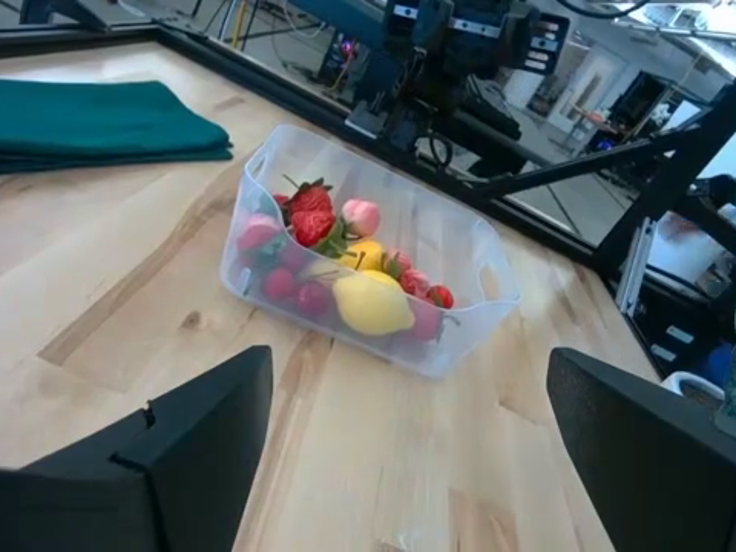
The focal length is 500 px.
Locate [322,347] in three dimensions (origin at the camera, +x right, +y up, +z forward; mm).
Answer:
(-27, -43, 301)

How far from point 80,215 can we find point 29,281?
0.240 feet

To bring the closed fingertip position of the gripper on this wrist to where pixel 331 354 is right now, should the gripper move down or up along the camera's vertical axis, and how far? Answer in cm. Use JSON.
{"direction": "down", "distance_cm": 2.7}

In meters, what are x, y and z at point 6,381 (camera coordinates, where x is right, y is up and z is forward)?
(-0.147, -0.043, 0.199)

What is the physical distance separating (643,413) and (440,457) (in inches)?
8.02

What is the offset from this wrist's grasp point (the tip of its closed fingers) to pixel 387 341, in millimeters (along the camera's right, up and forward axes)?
(2, -22, 212)

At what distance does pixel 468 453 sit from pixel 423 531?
6.8 cm

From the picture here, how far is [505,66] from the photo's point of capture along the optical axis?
512 mm

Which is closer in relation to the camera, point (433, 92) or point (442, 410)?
point (442, 410)

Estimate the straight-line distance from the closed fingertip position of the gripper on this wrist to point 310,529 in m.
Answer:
0.12

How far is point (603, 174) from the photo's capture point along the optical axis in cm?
79.3

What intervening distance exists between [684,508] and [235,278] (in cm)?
28.2

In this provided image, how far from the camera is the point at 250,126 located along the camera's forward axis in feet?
1.92

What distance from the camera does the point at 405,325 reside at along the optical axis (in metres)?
0.32

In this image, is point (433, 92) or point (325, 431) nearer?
point (325, 431)

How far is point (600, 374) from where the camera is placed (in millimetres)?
88

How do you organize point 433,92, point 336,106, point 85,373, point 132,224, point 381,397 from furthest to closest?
point 336,106
point 433,92
point 132,224
point 381,397
point 85,373

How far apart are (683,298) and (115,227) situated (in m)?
0.77

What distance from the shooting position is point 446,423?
29.3cm

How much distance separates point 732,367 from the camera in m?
0.34

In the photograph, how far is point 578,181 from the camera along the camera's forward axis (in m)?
0.82

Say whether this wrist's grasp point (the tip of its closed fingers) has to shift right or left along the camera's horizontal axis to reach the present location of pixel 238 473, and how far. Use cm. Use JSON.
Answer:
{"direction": "left", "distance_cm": 3.2}

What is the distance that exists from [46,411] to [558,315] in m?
0.47

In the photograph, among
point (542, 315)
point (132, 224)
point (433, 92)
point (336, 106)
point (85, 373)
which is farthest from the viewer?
point (336, 106)

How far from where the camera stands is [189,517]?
0.221 feet

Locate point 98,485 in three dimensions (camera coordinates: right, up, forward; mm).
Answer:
(-26, -21, 48)

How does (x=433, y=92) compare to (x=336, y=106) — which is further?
(x=336, y=106)
